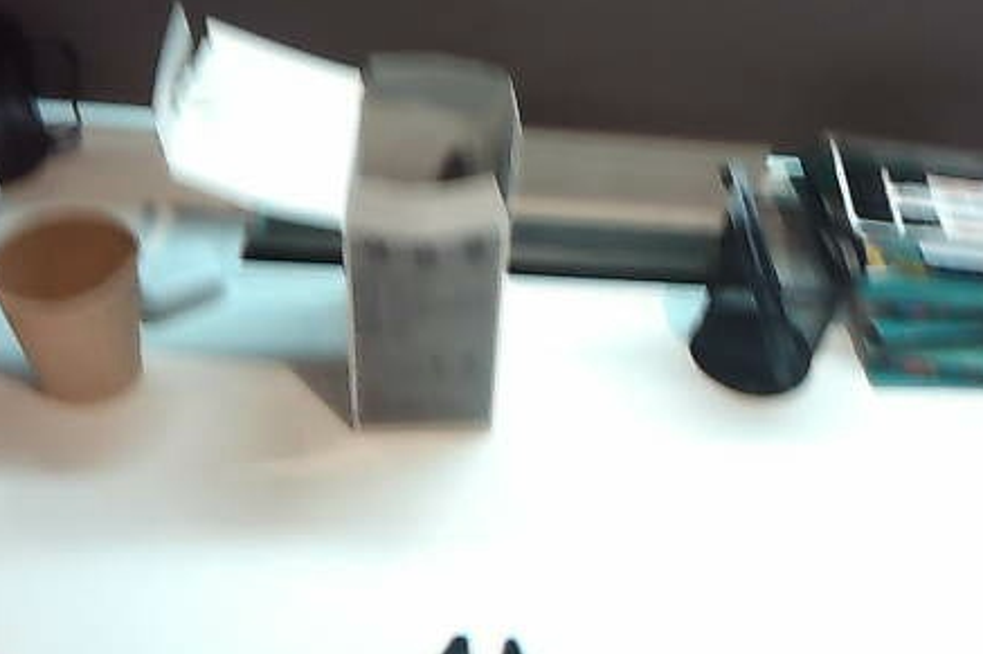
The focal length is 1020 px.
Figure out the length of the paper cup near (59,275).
10 centimetres.

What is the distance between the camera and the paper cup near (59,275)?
56 centimetres.

